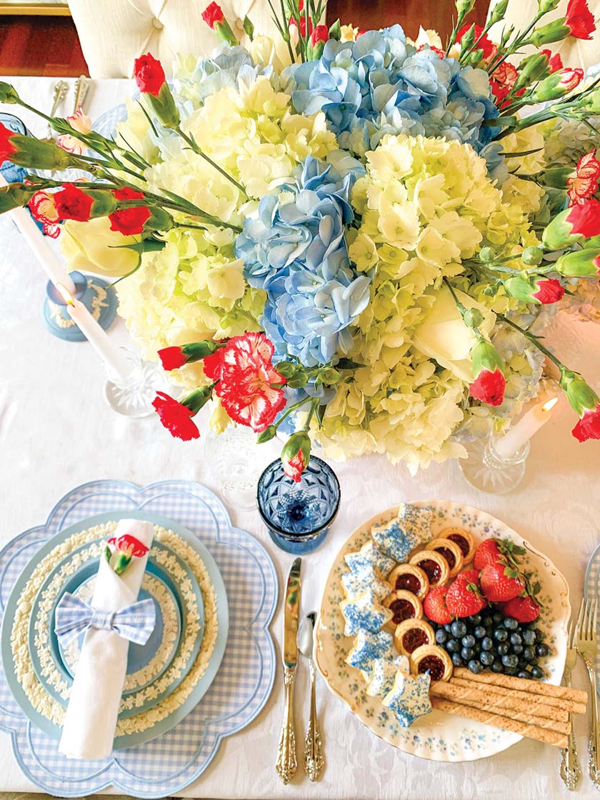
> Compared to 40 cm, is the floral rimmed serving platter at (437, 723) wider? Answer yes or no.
no
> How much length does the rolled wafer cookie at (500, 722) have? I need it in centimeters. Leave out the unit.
14.3
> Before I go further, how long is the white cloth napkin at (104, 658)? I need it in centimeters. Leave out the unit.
24.4
